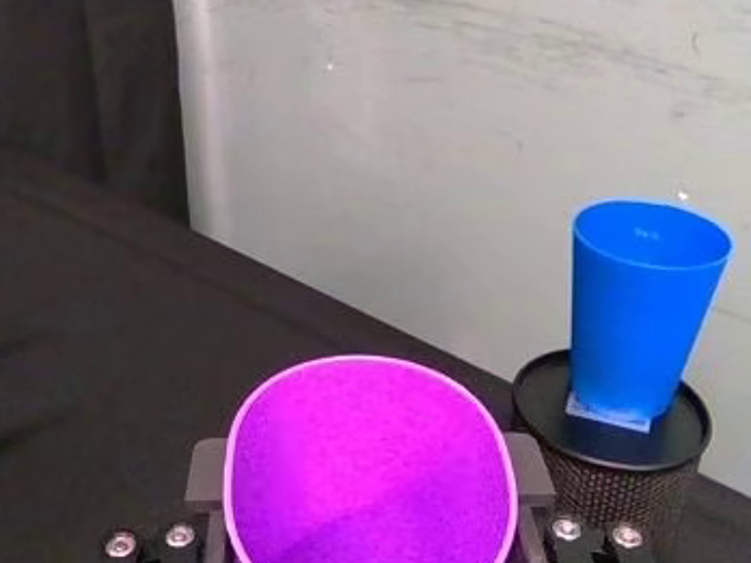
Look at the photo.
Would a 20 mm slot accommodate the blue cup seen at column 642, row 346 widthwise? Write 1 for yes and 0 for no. 0
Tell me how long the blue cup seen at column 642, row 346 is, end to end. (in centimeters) Best guess, 9.5 cm.
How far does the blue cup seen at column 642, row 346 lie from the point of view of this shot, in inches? 13.7 in.
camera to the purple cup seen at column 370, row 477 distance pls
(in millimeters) It's roughly 172 mm from the lens.
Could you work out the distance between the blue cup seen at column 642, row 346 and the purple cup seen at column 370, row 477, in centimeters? Somewhere around 21.6 cm.
